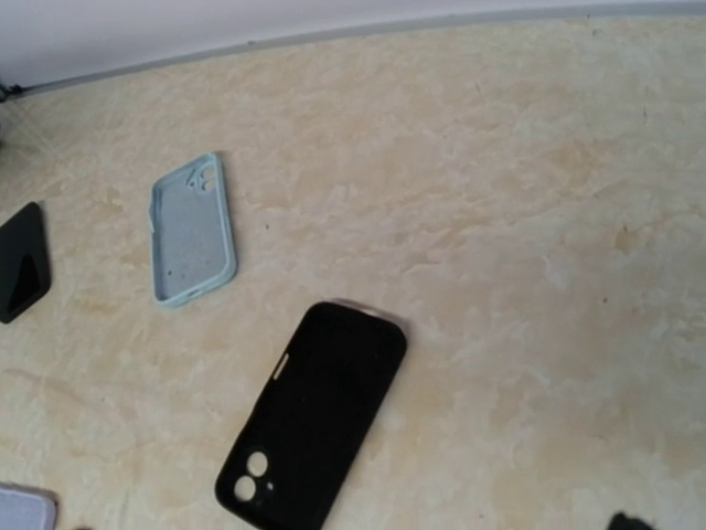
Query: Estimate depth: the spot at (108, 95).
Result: 68.0 cm from the camera.
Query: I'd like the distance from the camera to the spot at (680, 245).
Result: Somewhere near 32.6 cm.
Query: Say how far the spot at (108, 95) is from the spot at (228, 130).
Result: My estimate is 25.2 cm.
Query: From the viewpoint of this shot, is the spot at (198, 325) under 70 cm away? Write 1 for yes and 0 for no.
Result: 1
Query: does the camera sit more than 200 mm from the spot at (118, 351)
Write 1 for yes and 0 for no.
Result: 1
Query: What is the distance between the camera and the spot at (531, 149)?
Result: 40.4 cm or so.
